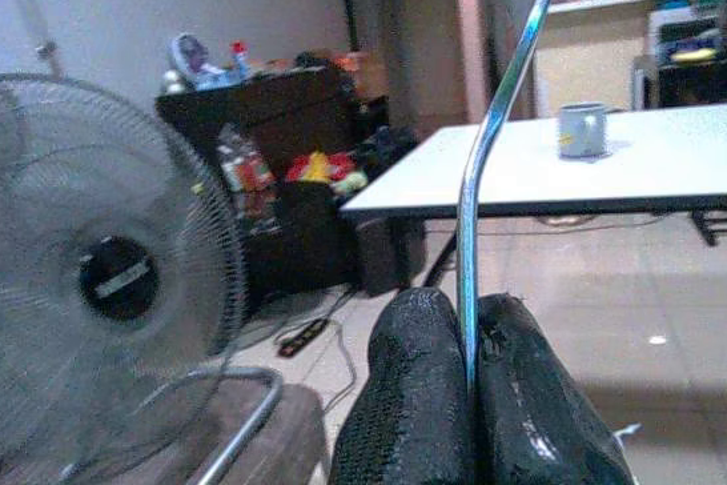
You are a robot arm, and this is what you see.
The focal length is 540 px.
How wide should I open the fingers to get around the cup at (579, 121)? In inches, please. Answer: 2.7 in
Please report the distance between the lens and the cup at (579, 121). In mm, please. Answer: 838 mm
